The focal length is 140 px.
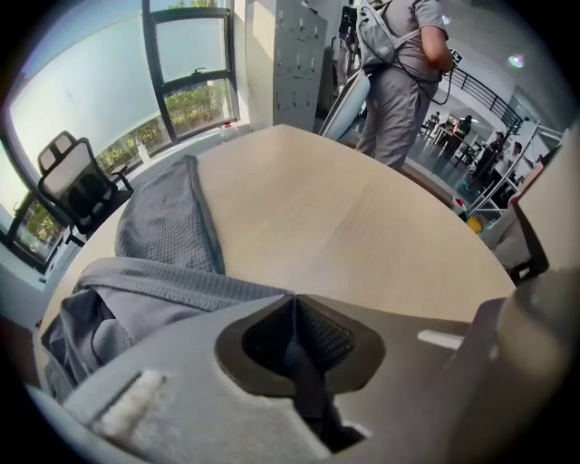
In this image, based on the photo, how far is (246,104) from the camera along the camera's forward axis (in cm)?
123.9

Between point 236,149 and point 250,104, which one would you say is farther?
point 250,104

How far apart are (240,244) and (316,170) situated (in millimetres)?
188

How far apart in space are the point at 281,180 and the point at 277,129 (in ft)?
0.882

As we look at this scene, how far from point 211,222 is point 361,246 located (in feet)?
0.645

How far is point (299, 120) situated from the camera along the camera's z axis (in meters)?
1.470

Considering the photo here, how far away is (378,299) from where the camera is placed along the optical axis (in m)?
0.125

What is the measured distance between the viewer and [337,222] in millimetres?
179

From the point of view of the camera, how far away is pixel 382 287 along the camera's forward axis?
13.2 cm

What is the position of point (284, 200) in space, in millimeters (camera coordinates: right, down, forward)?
(-11, -39, 194)

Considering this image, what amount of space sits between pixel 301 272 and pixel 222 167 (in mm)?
241

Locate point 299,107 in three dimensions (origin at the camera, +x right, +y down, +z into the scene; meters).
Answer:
(0.095, -1.439, 1.314)

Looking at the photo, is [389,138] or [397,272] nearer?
[397,272]

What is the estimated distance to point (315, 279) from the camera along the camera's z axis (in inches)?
5.34

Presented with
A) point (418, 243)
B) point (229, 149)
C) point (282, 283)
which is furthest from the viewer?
point (229, 149)

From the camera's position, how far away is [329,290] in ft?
0.426

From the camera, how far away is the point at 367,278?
0.138 meters

